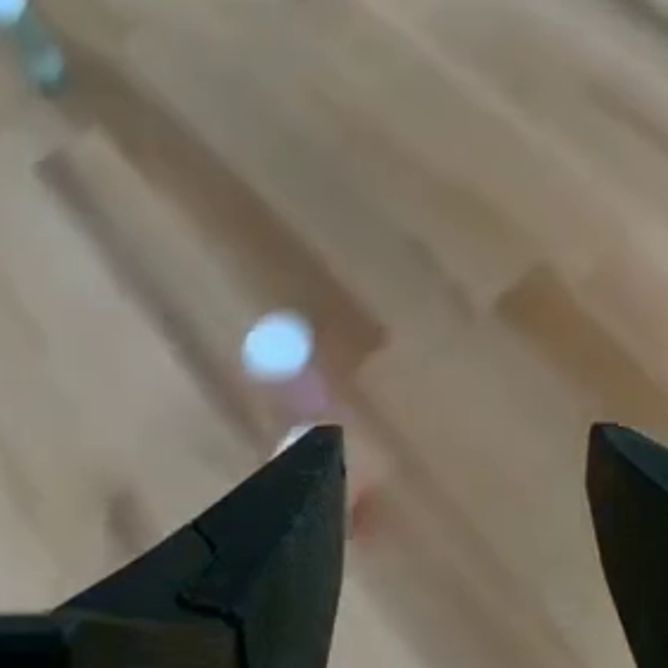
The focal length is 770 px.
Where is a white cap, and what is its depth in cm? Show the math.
Pixel: (278, 344)
Edges: (242, 345), (311, 345)
Size in the image = 311 - 242 = 69 px
True size ≈ 2.8 cm
Distance from the camera = focal length · true size / size in the image = 770 · 2.8 / 69 = 31.2 cm
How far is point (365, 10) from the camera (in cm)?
48.5
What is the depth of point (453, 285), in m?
0.393
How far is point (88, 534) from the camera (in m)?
0.350
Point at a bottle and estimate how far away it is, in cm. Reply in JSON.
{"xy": [3, 10], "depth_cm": 42.7}
